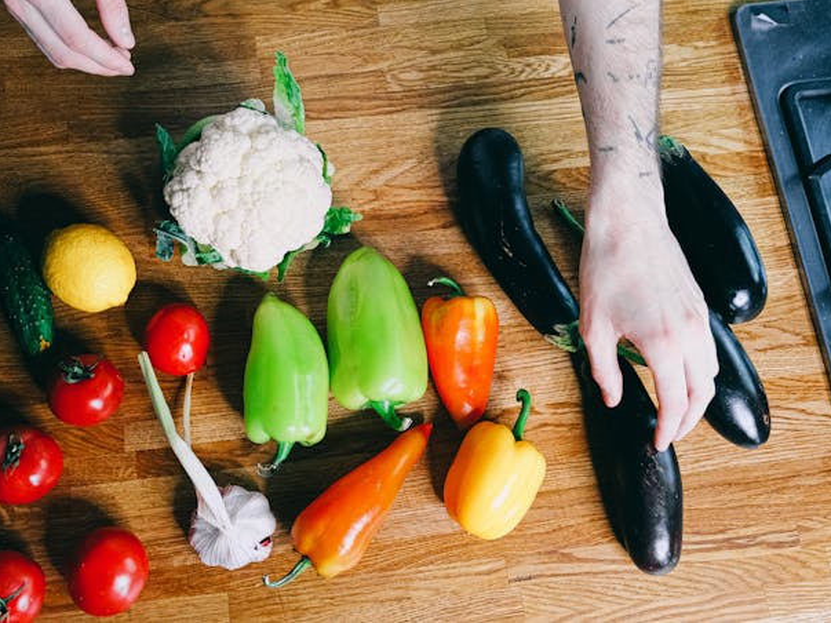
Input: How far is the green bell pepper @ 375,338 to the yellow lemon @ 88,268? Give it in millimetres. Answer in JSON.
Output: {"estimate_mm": 217}
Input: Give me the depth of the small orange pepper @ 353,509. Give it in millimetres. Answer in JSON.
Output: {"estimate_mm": 763}
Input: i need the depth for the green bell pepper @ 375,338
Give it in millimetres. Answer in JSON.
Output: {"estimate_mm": 776}
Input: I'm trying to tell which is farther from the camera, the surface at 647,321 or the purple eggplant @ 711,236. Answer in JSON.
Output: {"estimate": "purple eggplant @ 711,236"}
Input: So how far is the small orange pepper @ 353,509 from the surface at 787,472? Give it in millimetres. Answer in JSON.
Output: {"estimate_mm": 341}
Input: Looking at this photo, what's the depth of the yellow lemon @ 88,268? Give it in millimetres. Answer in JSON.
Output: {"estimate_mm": 769}
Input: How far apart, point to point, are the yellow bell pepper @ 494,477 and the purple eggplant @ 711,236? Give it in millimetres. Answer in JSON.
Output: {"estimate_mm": 255}
